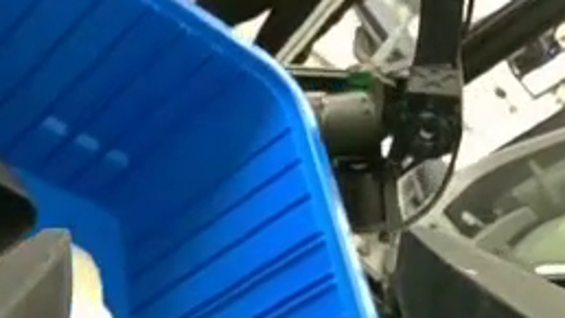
[request] Which is farther away in this picture, the point at 283,288 or the point at 211,218?
[reply] point at 211,218
[request] Which is farther away in this picture, the point at 336,126 or the point at 176,49?
[reply] point at 336,126
[request] How far does the camera sit from the point at 79,3? [cm] Digits only.
[reply] 36.6
[request] Length of the straight line joining the point at 79,3 and the point at 246,262? [cm] Digits only.
[reply] 16.5
